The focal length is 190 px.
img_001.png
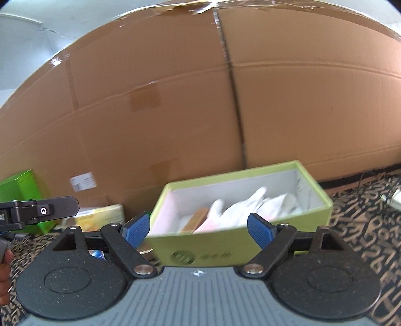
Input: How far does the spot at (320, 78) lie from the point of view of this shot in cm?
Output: 29.6
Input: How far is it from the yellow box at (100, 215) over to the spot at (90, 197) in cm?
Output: 8.1
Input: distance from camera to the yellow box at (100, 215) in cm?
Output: 37.8
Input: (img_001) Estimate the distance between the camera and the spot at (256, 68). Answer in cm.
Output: 30.2
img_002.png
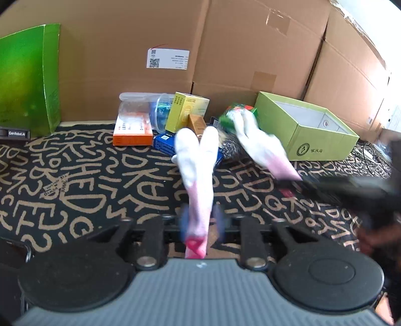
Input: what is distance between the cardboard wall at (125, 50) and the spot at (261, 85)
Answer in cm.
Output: 31.6
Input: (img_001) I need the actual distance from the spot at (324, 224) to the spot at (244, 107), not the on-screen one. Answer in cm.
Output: 24.5
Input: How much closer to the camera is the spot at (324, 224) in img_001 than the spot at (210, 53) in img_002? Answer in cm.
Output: 11.3
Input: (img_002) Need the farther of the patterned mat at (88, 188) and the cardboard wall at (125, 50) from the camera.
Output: cardboard wall
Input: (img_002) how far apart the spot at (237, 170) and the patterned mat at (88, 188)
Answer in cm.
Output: 22.6
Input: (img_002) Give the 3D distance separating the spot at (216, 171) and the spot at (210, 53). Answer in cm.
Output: 23.6
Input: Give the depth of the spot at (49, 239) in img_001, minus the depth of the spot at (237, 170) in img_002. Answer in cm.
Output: 10.3
